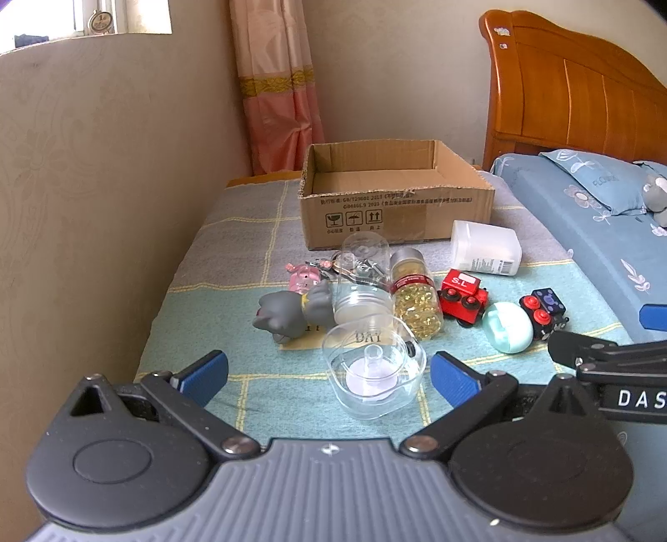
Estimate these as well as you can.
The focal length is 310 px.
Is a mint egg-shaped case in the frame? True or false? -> true
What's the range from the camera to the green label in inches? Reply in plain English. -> I can't find the green label in this picture.
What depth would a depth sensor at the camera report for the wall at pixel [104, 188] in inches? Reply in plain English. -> I'd estimate 12.5 in.
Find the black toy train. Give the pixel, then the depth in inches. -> [542, 311], 10.1 in
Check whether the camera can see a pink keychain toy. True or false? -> true
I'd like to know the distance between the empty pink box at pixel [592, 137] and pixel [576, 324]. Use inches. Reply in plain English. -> This photo doesn't show any empty pink box.
